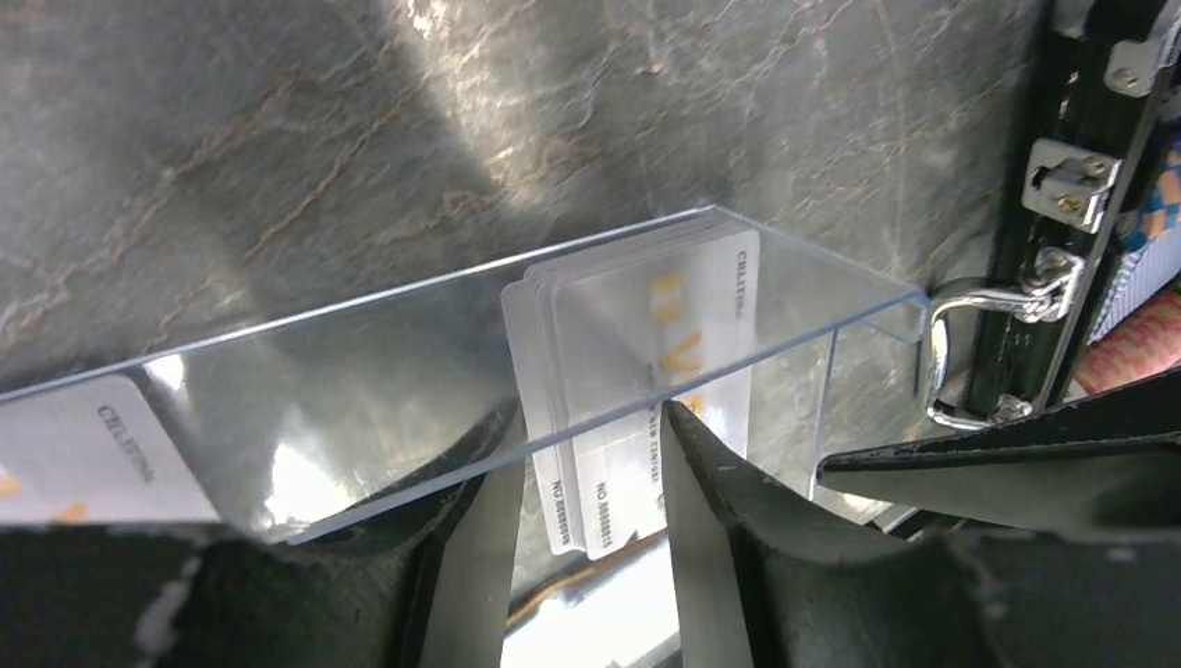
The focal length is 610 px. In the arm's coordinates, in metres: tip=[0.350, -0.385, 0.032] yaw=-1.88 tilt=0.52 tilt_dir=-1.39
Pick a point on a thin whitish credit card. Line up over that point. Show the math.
Thin whitish credit card: at (92, 465)
Spot straight below the gripper: (592, 410)
Offset right in the image ≈ -0.100 m
Offset up in the image ≈ 0.014 m (as if seen from straight overhead; perspective puts the point's pixel below the landing spot)
Image right, in the arm's axes = (cos(yaw), sin(yaw)) = (cos(-1.88), sin(-1.88)) = (-0.304, -0.953)
Image up, in the arm's axes = (-sin(yaw), cos(yaw)) = (0.953, -0.304)
Move = offset right * image right + offset up * image up = -0.100 * (-0.304, -0.953) + 0.014 * (0.953, -0.304) = (0.044, 0.091) m
Goal = tip + move = (0.350, -0.385) + (0.044, 0.091) = (0.394, -0.294) m
Length of the move = sqrt(0.044^2 + 0.091^2) = 0.101 m
Lined up already (within 0.02 m)? 0.101 >= 0.02, so no
